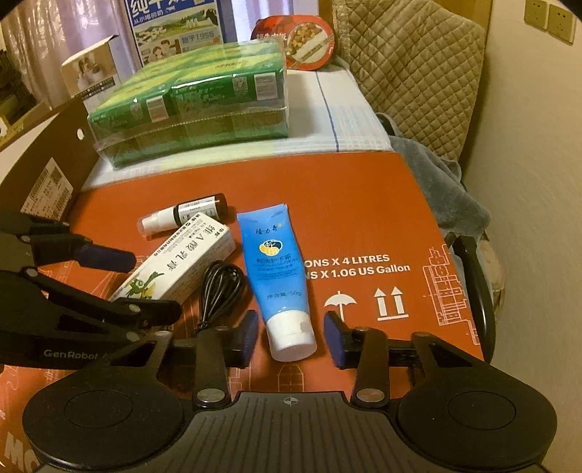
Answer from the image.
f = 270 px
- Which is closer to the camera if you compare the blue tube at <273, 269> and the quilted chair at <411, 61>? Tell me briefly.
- That would be the blue tube.
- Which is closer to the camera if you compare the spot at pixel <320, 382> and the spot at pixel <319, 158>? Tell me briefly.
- The spot at pixel <320, 382> is closest.
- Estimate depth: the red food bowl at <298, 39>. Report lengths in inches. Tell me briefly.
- It's roughly 17.4 inches from the lens.
